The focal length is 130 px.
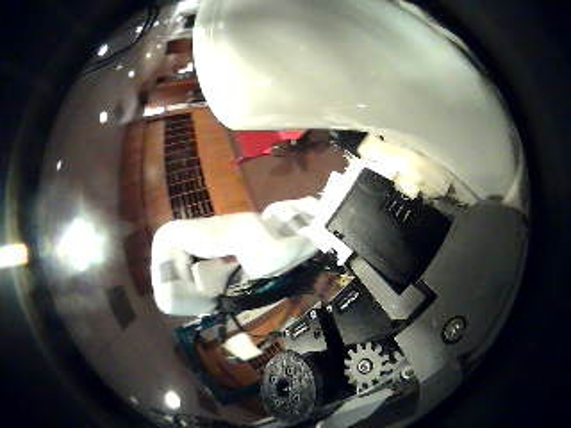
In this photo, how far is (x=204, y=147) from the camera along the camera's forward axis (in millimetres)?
2896

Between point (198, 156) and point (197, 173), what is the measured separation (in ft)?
1.631

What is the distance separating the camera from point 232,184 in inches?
119.70

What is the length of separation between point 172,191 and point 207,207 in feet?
2.867

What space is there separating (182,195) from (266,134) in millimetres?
2461

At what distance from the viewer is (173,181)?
2.403 m

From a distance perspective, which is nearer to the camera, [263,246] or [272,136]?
[263,246]

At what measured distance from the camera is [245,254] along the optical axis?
0.233m

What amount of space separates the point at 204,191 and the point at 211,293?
2.956m

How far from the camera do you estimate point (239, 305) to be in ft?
0.633

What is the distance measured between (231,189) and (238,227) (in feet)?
9.838

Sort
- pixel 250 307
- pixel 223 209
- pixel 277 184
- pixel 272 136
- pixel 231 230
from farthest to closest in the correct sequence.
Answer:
1. pixel 223 209
2. pixel 277 184
3. pixel 272 136
4. pixel 231 230
5. pixel 250 307

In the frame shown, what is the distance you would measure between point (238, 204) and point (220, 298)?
294.3 cm

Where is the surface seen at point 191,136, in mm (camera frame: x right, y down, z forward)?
(-2346, -1902, 2792)

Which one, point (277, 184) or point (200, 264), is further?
point (277, 184)

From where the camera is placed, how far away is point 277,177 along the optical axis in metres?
2.009

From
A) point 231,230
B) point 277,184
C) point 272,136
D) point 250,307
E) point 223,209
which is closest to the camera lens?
point 250,307

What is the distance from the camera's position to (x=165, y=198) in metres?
2.237

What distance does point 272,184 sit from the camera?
7.146 feet

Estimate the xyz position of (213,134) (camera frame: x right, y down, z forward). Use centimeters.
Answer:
(-185.9, -201.5, 306.8)

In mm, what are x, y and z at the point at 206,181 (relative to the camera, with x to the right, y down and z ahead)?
(-1729, -660, 2764)

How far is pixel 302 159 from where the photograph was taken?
1.514 m
